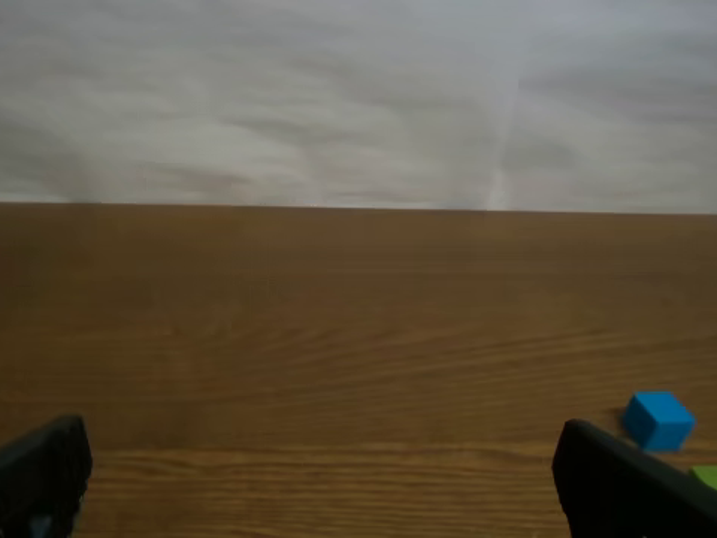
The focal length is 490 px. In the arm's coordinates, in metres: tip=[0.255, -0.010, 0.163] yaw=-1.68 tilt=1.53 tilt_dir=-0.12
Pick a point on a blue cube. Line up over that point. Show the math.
Blue cube: at (657, 419)
Spot straight below the gripper: below the image
Error right in the image: about 0.215 m
Error up in the image: about 0.167 m
Image right, in the arm's axes = (cos(yaw), sin(yaw)) = (cos(-1.68), sin(-1.68)) = (-0.109, -0.994)
Image up, in the arm's axes = (-sin(yaw), cos(yaw)) = (0.994, -0.109)
Move = error right * image right + error up * image up = 0.215 * (-0.109, -0.994) + 0.167 * (0.994, -0.109) = (0.143, -0.232) m
New position = tip + move = (0.255, -0.010) + (0.143, -0.232) = (0.398, -0.242) m
Length of the move = sqrt(0.143^2 + (-0.232)^2) = 0.273 m
Lined up before the move (within 0.02 m)? 0.273 >= 0.02, so no
